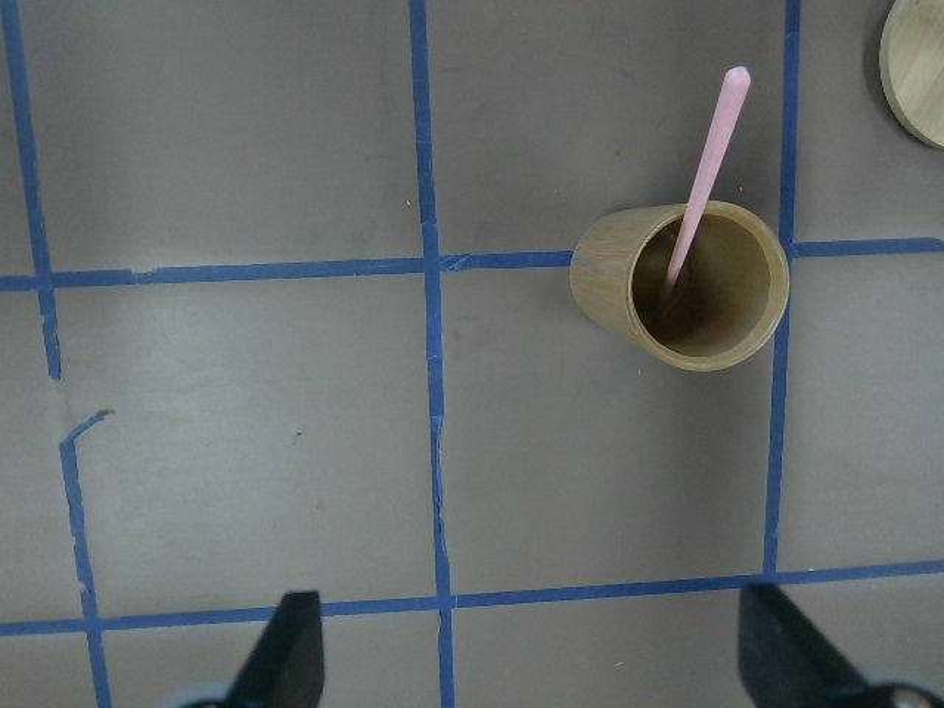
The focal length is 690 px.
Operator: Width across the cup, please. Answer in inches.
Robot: 3.1 in
